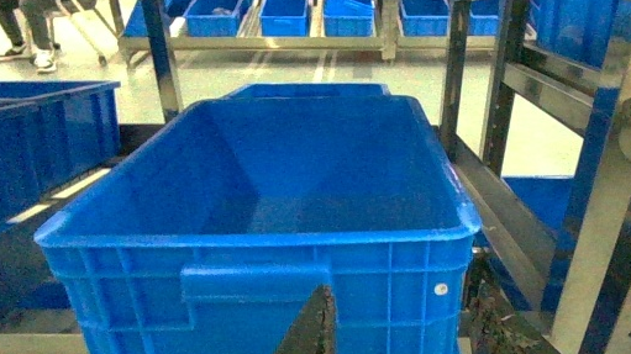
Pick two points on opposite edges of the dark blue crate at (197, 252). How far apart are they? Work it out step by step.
Physical size ≈ 30.2 cm
Edges: (46, 255), (470, 248)
Size in the image = √((470 - 46)² + (255 - 248)²) = 424 px
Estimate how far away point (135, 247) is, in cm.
34.1
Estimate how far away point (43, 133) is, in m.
0.891
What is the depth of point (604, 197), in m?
0.435
